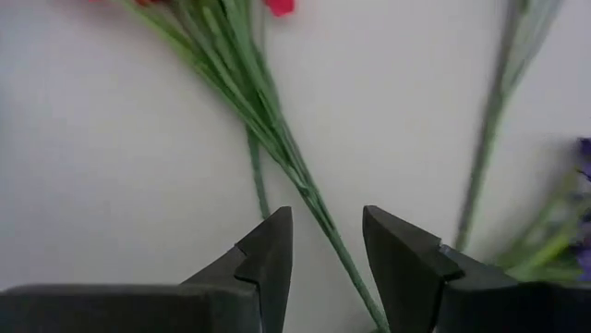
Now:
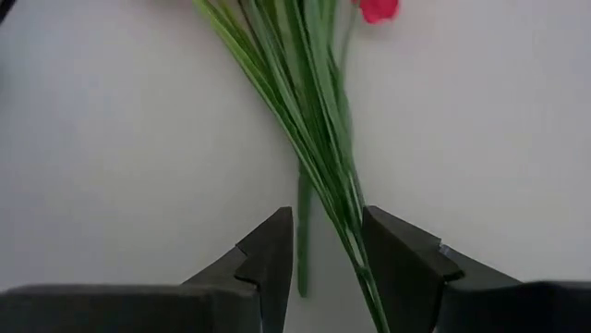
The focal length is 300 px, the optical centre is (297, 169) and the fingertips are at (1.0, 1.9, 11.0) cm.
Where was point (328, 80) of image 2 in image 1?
[256, 64]
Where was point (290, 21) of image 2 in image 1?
[218, 23]
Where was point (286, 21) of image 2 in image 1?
[215, 23]
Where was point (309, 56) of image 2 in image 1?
[238, 48]
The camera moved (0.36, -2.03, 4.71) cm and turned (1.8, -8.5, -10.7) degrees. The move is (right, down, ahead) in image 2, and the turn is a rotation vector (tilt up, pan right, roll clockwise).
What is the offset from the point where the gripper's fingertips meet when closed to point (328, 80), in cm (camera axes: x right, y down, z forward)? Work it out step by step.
In image 1: (256, 64)
Lens distortion: small, but the parallax is too slight for a reliable depth
Depth by eye ≈ 13.6 cm
Right of the camera = (x − centre x) × depth / focal length = (328 − 297) × 13.6 / 300 = 1.4 cm
Down from the camera = (y − centre y) × depth / focal length = (80 − 169) × 13.6 / 300 = -4.0 cm
Offset = (right, down, depth) − fingertips = (1.4, -4.0, 13.6) − (1.0, 1.9, 11.0) = (0.4, -5.9, 2.6) cm
Between the fingers? no
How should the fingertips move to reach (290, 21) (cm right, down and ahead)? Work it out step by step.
In image 1: (218, 23)
Lens distortion: small
With the camera's turn undone = (218, 23) rotated by (-1.8, 8.5, 10.7) degrees = (291, 30)
Disparity in y = 30 − 21 = 9 px, too small to triangulate
Depth by eye ≈ 14.1 cm
Right of the camera = (x − centre x) × depth / focal length = (290 − 297) × 14.1 / 300 = -0.3 cm
Down from the camera = (y − centre y) × depth / focal length = (21 − 169) × 14.1 / 300 = -7.0 cm
Offset = (right, down, depth) − fingertips = (-0.3, -7.0, 14.1) − (1.0, 1.9, 11.0) = (-1.3, -8.9, 3.1) cm
Between the fingers? no
